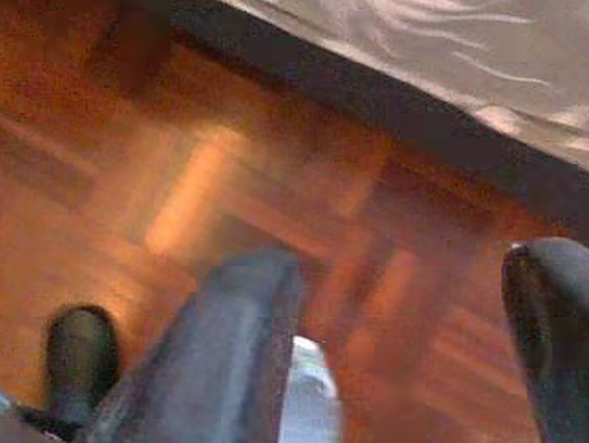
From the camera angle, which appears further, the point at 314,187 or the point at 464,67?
the point at 314,187

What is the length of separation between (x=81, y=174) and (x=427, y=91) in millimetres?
400

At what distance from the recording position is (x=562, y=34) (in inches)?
11.88

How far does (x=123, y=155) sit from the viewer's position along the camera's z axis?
69.2 cm

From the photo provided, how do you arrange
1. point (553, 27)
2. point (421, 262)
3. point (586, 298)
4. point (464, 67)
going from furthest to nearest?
point (421, 262)
point (464, 67)
point (553, 27)
point (586, 298)

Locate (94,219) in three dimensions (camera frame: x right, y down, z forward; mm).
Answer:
(-208, -2, 693)

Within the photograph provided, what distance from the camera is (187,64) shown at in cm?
69.5

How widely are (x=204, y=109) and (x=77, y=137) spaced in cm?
13.5

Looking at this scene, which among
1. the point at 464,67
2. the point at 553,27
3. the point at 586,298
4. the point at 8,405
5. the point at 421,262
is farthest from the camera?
the point at 421,262

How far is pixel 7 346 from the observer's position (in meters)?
0.691

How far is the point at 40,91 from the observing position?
70.0 centimetres

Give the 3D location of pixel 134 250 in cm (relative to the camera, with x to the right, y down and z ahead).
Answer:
(-16.8, 3.1, 69.1)

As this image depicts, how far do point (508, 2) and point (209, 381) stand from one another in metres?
0.288

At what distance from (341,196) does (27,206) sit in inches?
12.84

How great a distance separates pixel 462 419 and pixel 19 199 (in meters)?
0.521

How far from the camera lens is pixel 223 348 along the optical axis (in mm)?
66

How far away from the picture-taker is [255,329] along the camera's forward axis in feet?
0.232

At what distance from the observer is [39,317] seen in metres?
0.690

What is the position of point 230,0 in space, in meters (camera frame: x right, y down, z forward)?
(-0.047, -0.162, 0.475)

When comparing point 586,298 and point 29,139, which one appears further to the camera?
point 29,139

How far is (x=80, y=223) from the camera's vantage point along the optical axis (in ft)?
2.273

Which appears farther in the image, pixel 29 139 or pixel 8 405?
pixel 29 139

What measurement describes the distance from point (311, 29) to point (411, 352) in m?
0.370
